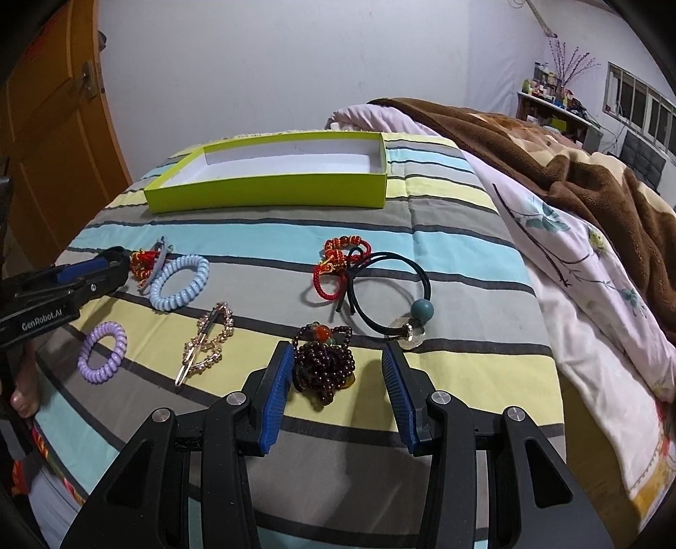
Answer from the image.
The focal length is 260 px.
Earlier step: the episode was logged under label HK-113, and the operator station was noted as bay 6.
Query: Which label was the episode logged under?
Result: The episode was logged under label HK-113.
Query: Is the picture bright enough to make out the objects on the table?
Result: Yes, bright enough.
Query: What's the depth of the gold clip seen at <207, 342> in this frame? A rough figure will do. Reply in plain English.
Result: In camera coordinates, the gold clip seen at <207, 342> has a depth of 140 mm.
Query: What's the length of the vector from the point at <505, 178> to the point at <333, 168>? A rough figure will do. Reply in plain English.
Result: The actual distance between the point at <505, 178> and the point at <333, 168> is close to 313 mm.
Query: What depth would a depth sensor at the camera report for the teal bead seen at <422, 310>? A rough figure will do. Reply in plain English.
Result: The depth at the teal bead seen at <422, 310> is 137 mm.
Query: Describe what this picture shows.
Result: A gripper reaches over a striped cloth holding hair ties, beaded jewellery and an open box, with rumpled bedding to the right and a wooden door to the left.
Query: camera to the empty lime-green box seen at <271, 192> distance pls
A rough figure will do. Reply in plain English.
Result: The estimated depth of the empty lime-green box seen at <271, 192> from the camera is 225 mm.
